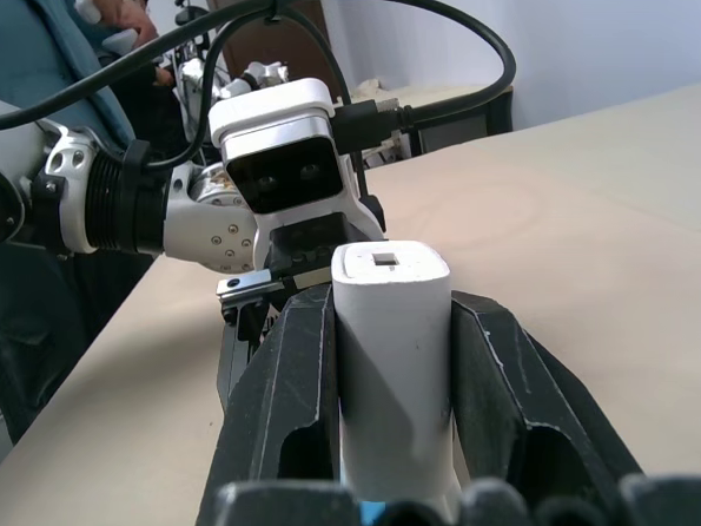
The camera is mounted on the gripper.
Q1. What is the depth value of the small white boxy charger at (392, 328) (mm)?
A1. I'd say 81 mm.

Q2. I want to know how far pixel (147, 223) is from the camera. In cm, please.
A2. Close to 25.5 cm.

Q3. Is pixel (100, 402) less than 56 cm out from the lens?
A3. Yes.

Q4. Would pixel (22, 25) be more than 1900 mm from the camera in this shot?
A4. No.

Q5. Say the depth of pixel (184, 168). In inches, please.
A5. 10.0 in or so.

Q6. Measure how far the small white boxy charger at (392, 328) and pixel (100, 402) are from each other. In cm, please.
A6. 25.1 cm

